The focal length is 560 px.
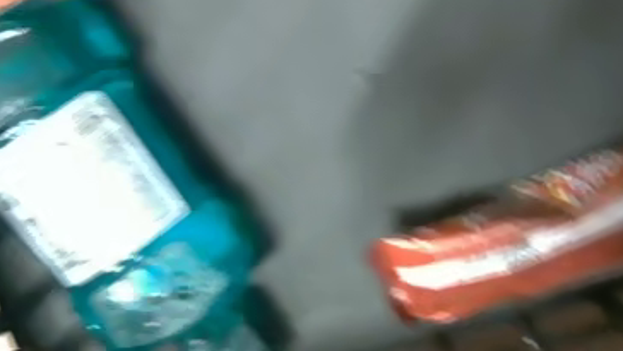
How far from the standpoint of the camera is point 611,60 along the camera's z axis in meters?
0.232

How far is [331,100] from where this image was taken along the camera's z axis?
0.767ft

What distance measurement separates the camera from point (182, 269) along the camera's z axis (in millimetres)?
218

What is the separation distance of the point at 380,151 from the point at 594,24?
0.100 meters

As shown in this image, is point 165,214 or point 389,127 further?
point 389,127

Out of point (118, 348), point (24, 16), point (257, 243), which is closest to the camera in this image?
point (24, 16)

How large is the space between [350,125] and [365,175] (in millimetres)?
23

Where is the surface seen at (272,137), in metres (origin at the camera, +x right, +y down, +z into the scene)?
(-0.016, -0.016, 0.237)

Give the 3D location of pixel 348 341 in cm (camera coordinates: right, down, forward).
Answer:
(1.7, 7.6, 25.2)

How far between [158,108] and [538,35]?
159mm

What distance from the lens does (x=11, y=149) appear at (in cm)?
20.2

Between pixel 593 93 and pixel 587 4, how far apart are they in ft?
0.118

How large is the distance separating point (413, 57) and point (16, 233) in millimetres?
185

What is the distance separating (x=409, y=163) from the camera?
240 millimetres

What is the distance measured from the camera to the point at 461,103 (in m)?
0.235

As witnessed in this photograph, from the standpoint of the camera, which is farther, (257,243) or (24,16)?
(257,243)

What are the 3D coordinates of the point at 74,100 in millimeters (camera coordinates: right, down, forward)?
(-87, -27, 202)

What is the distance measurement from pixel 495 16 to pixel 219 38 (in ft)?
0.367

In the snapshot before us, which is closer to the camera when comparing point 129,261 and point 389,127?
point 129,261

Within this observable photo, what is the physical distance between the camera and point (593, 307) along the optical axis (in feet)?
0.762

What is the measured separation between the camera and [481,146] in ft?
0.782

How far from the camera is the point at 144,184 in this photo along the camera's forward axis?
21.1 centimetres

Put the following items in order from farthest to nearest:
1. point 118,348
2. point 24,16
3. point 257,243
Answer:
point 257,243 > point 118,348 > point 24,16
